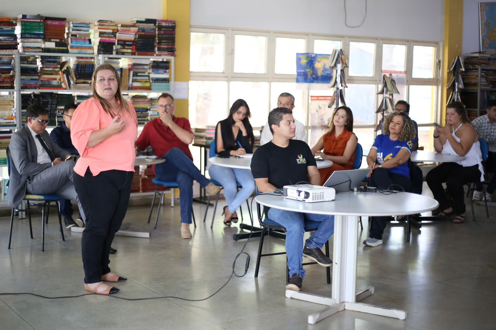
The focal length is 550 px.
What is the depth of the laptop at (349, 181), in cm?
362.3
